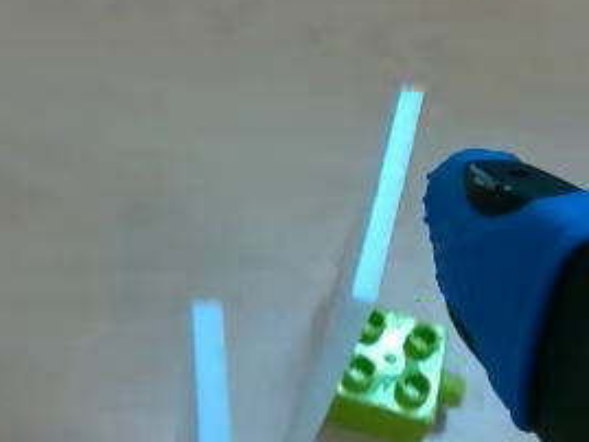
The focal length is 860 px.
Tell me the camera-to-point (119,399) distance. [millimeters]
268mm
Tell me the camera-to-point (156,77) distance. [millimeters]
350mm
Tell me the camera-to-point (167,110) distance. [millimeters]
341mm
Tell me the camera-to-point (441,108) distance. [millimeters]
363mm
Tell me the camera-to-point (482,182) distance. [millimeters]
111mm
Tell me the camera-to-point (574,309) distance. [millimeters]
98mm
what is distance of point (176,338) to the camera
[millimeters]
283mm
